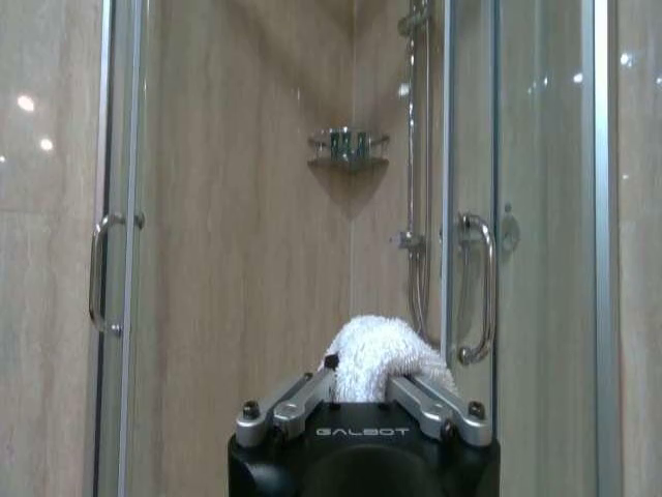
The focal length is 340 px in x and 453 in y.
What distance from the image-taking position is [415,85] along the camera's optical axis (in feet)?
3.502

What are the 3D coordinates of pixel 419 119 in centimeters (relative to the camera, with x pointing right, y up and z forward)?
(27.0, 31.9, 106.1)

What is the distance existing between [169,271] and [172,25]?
0.556m

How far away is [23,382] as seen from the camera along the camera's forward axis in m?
0.819

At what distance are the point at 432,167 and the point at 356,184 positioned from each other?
38.1cm

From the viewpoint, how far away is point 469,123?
1.527 feet

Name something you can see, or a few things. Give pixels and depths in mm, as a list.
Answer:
- towel [374, 358]: 162 mm

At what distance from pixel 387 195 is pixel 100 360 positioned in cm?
91.1

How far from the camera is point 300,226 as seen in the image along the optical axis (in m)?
1.249

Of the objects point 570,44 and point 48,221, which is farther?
point 48,221

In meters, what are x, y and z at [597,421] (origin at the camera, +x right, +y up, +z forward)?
(0.510, -0.243, 0.647)

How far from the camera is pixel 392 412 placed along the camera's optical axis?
0.453 feet

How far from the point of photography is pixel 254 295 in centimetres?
115.0

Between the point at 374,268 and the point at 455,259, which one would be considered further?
the point at 374,268

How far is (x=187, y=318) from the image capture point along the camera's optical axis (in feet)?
3.373

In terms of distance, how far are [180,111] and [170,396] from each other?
0.643 m

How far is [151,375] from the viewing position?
0.968m

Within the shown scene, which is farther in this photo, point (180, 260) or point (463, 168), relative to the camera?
point (180, 260)
